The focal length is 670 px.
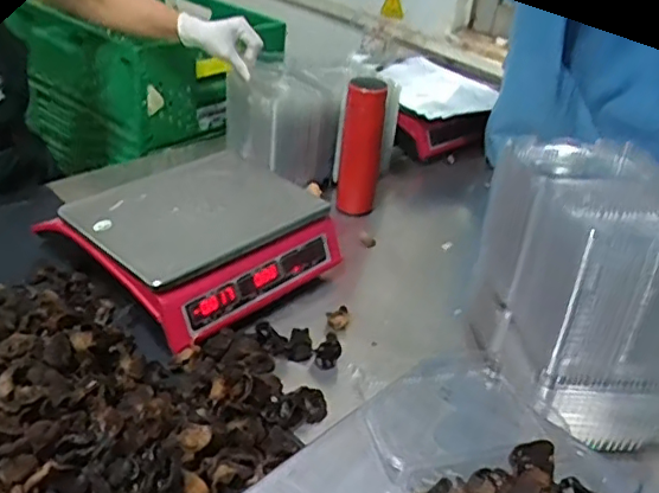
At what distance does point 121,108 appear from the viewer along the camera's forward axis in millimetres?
1343

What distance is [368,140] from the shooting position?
3.809ft

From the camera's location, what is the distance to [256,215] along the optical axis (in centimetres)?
92.8

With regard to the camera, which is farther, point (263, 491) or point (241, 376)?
point (241, 376)

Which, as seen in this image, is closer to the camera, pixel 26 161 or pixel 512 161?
pixel 512 161

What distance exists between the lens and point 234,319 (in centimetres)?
84.6

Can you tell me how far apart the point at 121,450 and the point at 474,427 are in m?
0.32

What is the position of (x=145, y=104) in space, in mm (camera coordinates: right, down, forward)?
(-360, -276, 1307)

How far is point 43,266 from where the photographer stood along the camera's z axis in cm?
96.0

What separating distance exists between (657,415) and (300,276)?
46.5 centimetres

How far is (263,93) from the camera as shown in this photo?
1.14 m

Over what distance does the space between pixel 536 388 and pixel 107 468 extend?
41.4cm

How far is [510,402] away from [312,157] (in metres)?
0.68

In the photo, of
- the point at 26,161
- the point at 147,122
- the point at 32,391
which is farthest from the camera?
the point at 147,122

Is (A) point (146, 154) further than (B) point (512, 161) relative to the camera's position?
Yes

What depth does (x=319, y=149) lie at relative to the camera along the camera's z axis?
4.001 feet

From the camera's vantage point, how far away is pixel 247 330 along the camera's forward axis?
83.8 cm

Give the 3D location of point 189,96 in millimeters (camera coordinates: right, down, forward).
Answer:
(-298, -318, 1422)

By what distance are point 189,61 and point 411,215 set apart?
57.1 centimetres

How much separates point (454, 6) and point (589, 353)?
1450 millimetres

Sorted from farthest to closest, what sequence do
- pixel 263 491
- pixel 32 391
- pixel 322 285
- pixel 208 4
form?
pixel 208 4, pixel 322 285, pixel 32 391, pixel 263 491

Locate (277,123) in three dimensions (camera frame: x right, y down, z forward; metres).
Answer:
(-0.087, -0.206, 1.126)

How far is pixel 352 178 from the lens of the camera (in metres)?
1.21
